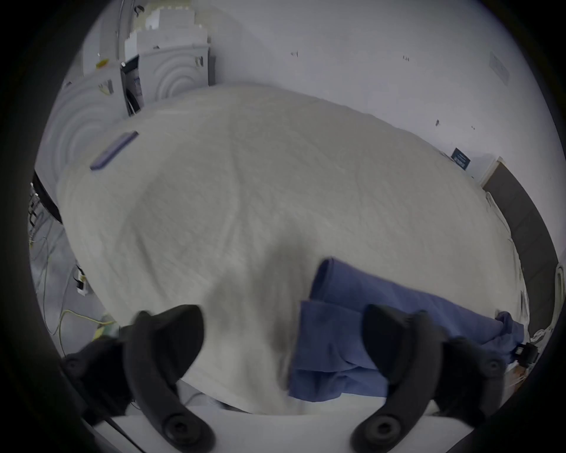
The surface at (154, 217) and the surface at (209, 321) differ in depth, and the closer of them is the surface at (209, 321).
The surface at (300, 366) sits 10.5 centimeters from the camera.
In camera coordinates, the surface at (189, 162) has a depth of 23.8 centimeters.
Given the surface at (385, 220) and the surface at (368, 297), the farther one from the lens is the surface at (385, 220).
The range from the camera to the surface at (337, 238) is 19.0 centimeters.
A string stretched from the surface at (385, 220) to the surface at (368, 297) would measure 13.0 centimeters.
